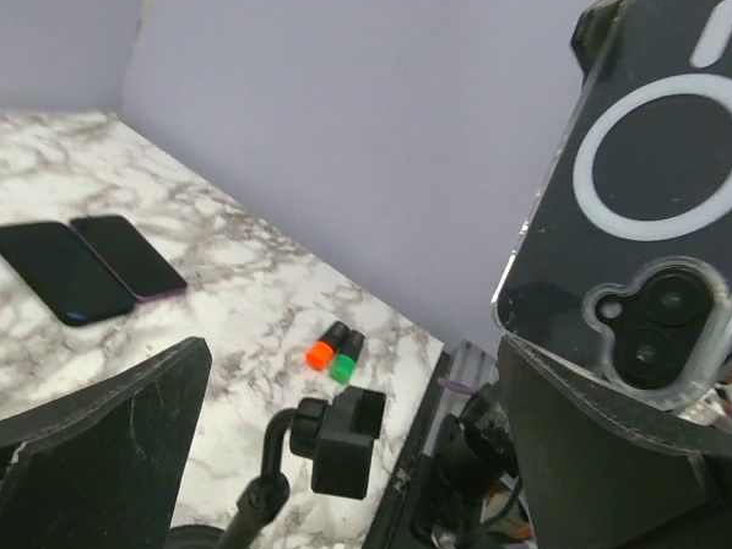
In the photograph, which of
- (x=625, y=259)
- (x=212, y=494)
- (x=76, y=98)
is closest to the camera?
(x=625, y=259)

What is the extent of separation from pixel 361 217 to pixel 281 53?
0.284 metres

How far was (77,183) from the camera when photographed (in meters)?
0.640

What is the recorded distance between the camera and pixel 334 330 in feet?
2.085

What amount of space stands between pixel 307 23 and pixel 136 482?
2.503ft

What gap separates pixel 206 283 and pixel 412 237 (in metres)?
0.336

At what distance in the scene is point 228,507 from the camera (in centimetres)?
38.4

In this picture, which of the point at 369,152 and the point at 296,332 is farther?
the point at 369,152

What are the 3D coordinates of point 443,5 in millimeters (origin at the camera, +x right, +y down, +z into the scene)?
(107, -372, 667)

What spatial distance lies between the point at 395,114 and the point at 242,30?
28.4 centimetres

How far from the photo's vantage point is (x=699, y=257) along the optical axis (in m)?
0.137

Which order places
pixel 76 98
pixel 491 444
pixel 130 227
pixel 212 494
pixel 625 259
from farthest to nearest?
pixel 76 98
pixel 130 227
pixel 491 444
pixel 212 494
pixel 625 259

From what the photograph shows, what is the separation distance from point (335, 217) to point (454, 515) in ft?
1.640

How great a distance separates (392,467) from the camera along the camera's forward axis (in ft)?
1.670

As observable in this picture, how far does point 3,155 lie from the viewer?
24.05 inches

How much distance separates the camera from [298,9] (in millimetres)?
732

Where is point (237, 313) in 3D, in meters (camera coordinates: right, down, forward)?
(-0.157, 0.047, 0.588)

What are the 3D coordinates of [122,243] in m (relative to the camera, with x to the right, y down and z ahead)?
(-0.288, -0.037, 0.571)

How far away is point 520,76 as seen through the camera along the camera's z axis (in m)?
0.662

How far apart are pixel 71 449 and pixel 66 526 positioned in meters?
0.013

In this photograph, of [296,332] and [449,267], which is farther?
[449,267]

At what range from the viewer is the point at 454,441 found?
51.9cm

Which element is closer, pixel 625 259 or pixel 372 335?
pixel 625 259
